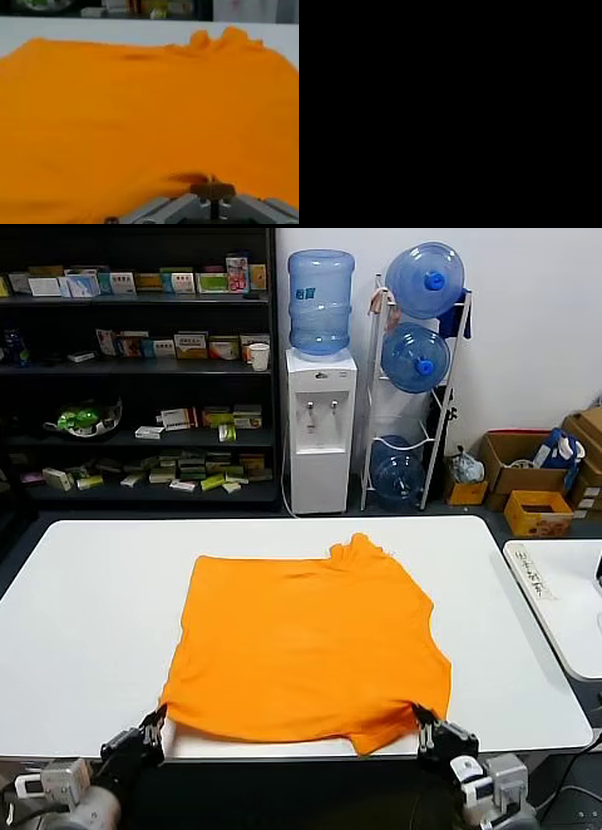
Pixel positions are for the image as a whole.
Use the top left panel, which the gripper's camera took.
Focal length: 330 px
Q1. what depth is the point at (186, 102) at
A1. 45.6 centimeters or so.

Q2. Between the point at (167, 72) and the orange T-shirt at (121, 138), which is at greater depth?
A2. Looks like the point at (167, 72).

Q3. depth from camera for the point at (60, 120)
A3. 45.3 centimeters or so.

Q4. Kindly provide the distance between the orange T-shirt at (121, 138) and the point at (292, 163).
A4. Just about 19.7 centimeters.

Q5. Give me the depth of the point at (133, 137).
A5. 40.3 centimeters from the camera.

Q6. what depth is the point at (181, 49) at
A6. Somewhere near 58.9 centimeters.

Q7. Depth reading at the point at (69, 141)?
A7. The camera is 41.3 centimeters from the point at (69, 141).

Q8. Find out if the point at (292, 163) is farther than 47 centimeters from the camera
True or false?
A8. false

